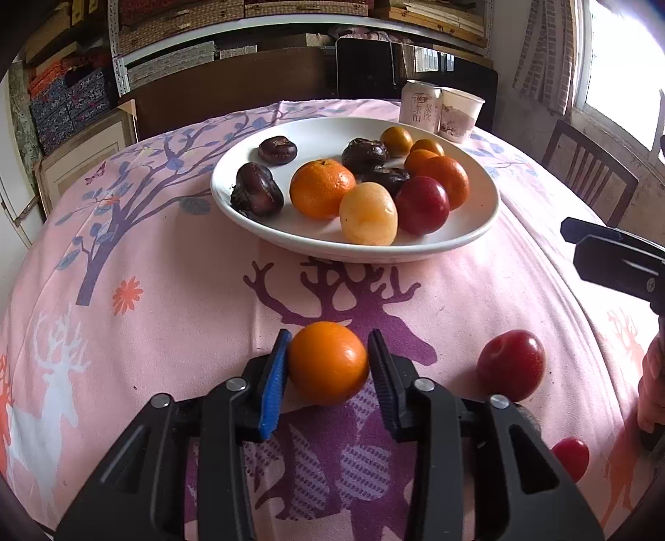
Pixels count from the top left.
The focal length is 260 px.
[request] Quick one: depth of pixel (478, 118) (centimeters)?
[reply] 106.1 centimeters
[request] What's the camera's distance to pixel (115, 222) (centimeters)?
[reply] 20.5 centimeters
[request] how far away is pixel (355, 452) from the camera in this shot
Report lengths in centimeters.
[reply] 9.6 centimeters
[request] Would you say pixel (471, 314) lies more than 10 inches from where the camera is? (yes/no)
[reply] no
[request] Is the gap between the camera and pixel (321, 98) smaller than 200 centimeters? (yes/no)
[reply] yes
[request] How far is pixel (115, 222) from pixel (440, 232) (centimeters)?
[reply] 32.2 centimeters
